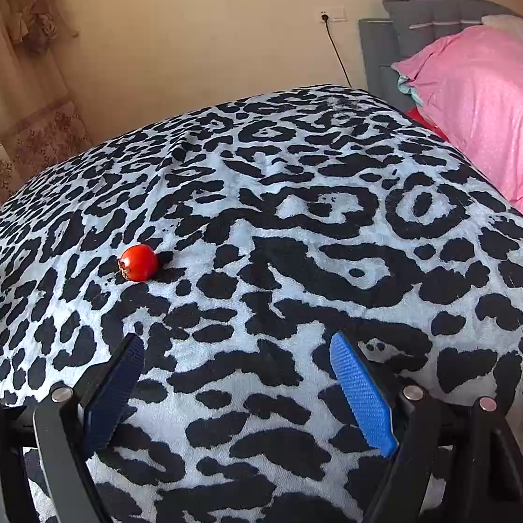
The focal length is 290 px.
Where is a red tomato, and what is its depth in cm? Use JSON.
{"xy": [137, 263], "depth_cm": 19.2}
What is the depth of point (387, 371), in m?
0.083
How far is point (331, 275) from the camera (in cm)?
16.4
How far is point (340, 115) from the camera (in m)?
0.312
